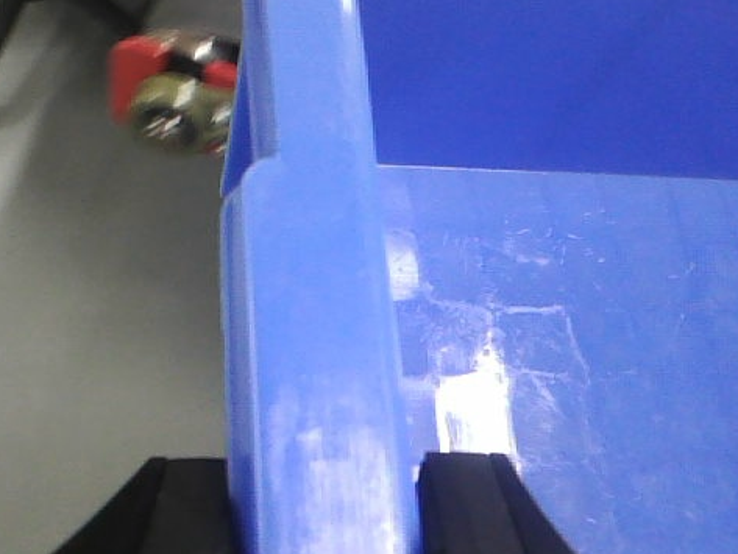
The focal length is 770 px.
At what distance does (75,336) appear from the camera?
128.5cm

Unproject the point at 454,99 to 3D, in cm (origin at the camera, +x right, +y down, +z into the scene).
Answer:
(3.2, -6.7, 29.5)

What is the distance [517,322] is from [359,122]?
7.87 inches

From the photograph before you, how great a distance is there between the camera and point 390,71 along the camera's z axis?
0.900 ft

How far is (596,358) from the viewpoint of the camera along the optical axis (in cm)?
31.1

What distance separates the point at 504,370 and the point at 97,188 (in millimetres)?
1304

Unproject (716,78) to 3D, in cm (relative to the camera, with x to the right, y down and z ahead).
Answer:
(12.7, -7.3, 29.9)

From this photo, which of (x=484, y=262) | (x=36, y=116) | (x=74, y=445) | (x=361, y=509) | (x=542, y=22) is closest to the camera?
(x=361, y=509)

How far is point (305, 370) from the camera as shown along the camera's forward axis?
0.10 metres

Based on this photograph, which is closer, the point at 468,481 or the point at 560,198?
the point at 468,481

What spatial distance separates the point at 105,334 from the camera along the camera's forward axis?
1302 millimetres

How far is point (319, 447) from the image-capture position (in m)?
0.09

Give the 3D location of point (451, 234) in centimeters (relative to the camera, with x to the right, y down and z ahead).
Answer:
(3.4, -1.7, 32.1)

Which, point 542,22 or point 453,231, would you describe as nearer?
point 542,22

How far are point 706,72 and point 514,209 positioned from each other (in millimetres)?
85

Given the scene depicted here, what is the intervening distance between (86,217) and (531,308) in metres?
1.24

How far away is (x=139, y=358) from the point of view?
1.31 m

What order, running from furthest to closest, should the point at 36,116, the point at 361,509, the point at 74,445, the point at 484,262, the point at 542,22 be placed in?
the point at 36,116 > the point at 74,445 > the point at 484,262 > the point at 542,22 > the point at 361,509

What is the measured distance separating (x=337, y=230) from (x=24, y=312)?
1302mm

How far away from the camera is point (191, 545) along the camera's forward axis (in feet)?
0.27

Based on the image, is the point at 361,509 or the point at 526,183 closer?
the point at 361,509

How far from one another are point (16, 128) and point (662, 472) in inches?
57.13

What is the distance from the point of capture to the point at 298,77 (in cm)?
12.7
